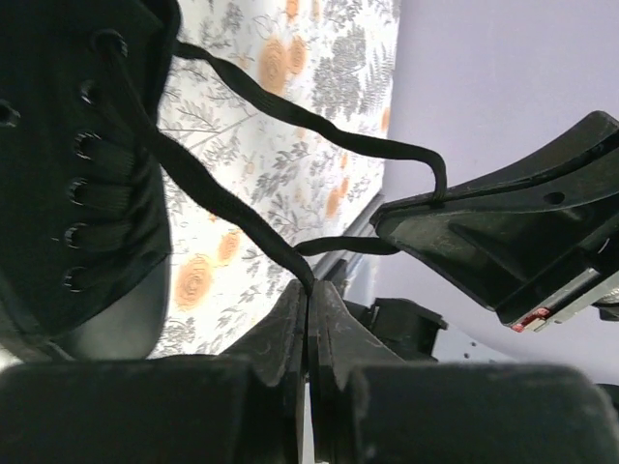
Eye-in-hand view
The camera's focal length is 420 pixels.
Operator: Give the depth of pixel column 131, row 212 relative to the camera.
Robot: About 159 mm
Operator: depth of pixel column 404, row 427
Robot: About 30 mm
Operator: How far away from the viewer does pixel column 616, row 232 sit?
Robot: About 185 mm
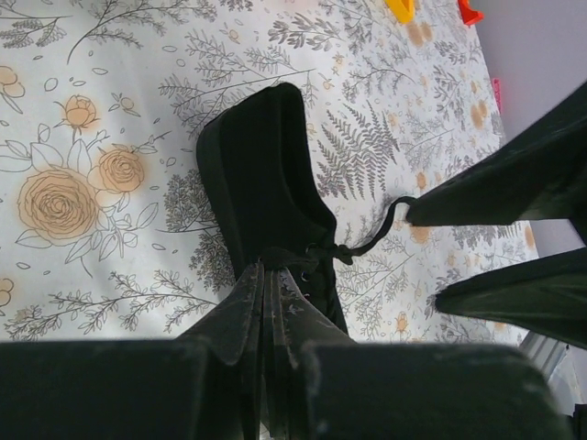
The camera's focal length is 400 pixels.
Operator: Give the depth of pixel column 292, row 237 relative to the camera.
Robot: About 240 mm
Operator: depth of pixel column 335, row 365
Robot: About 32 mm
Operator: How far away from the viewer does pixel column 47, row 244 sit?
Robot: About 198 mm
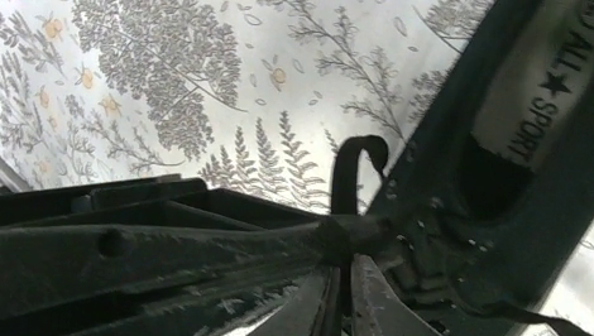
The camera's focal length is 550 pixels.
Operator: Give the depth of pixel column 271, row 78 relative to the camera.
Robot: About 298 mm
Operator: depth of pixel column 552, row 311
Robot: About 234 mm
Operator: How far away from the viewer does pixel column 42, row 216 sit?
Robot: About 185 mm
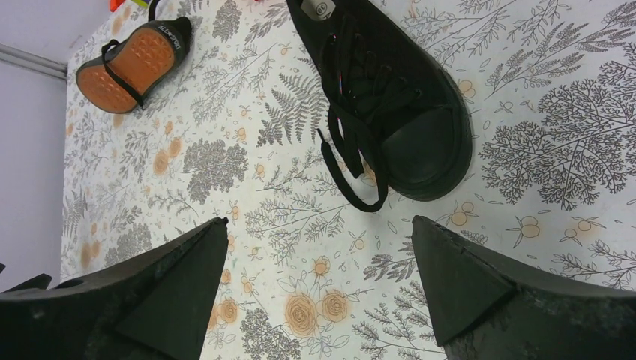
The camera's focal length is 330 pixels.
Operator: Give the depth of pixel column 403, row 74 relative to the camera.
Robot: About 246 mm
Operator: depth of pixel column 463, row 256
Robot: About 96 mm
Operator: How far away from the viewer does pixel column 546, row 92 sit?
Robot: About 229 mm
